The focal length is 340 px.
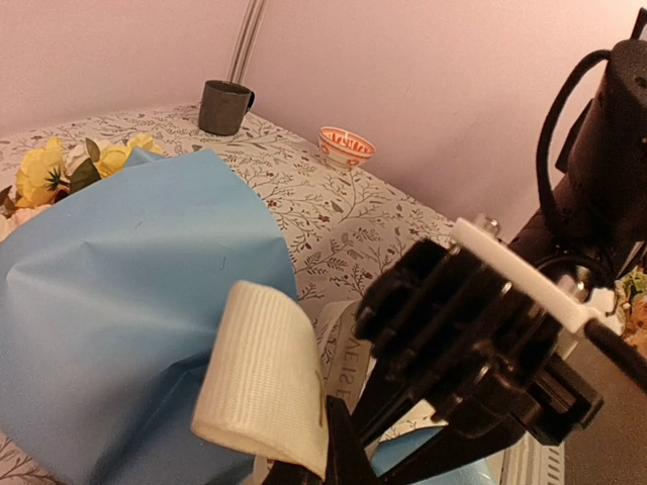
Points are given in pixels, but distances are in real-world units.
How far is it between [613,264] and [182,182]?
8.81 inches

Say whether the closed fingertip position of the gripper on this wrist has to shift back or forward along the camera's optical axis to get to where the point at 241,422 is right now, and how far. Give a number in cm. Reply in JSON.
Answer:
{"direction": "back", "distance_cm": 3.8}

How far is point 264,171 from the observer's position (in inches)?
21.39

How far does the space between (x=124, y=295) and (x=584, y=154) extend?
0.712 ft

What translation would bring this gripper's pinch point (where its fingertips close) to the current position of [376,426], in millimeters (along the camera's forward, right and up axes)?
(33, 23, -27)

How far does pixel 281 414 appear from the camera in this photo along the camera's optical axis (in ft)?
0.202

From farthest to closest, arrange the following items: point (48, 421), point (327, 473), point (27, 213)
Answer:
point (27, 213) → point (48, 421) → point (327, 473)

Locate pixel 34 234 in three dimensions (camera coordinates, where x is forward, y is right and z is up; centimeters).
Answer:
(13.5, -14.7, 0.1)

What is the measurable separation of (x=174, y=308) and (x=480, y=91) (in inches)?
25.76

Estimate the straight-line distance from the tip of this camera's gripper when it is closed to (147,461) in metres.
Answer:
0.098

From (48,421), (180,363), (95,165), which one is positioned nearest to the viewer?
(48,421)

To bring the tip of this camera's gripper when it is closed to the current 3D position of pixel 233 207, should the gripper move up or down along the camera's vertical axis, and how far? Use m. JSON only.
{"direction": "up", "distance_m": 0.068}

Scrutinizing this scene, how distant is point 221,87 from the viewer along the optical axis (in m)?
0.612

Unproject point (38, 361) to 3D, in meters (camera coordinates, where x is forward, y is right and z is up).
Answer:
(0.111, -0.126, -0.055)

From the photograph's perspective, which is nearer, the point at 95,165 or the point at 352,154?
the point at 95,165

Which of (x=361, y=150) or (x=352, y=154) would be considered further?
(x=361, y=150)

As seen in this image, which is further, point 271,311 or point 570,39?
point 570,39

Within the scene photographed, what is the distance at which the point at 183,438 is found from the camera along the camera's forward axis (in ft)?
0.452

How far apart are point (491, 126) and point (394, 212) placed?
10.71 inches

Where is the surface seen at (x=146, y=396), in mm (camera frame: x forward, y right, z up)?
(138, -83, -75)

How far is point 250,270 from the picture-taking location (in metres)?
0.180

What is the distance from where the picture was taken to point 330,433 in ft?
0.235

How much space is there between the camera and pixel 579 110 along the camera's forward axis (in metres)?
0.478

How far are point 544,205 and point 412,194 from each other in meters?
0.597

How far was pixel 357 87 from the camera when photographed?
698mm

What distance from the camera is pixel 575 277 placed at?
0.119 meters

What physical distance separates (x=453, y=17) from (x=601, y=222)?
62.9cm
